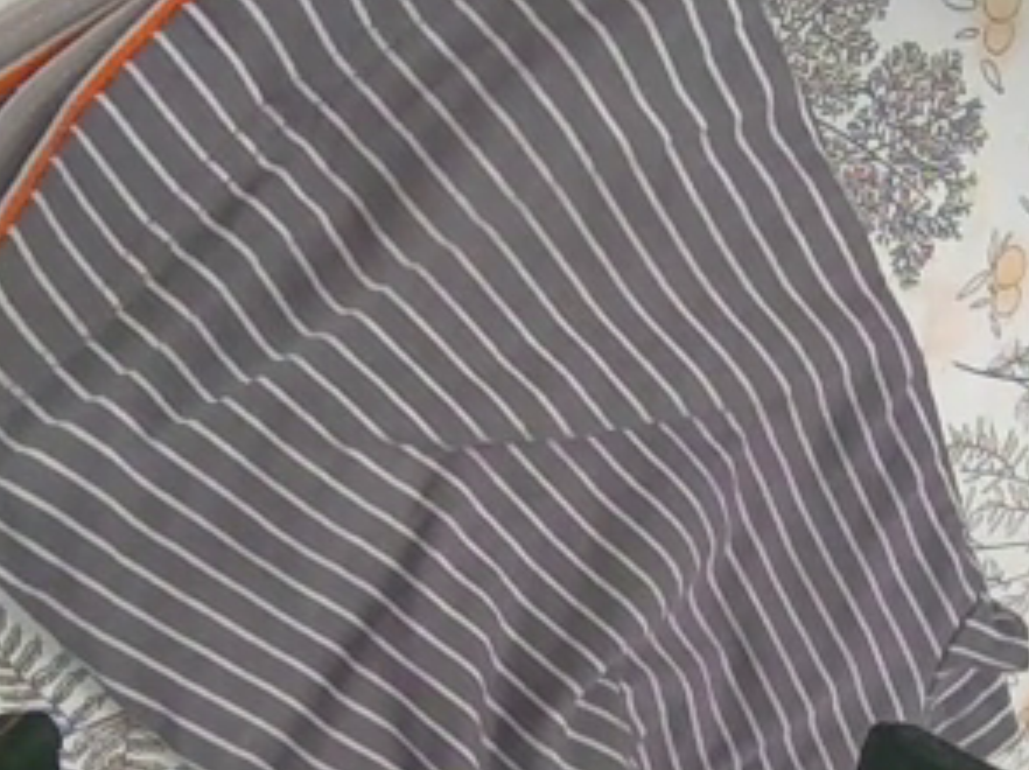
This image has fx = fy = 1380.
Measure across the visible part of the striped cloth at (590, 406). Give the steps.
Real size ~ 16.8 cm
Endpoints: (104, 676), (869, 252)
Size in pixels = sqrt((869 - 104)**2 + (676 - 252)**2) = 875 px
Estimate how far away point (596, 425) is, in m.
0.272
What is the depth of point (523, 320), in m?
0.246
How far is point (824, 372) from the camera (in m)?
0.282
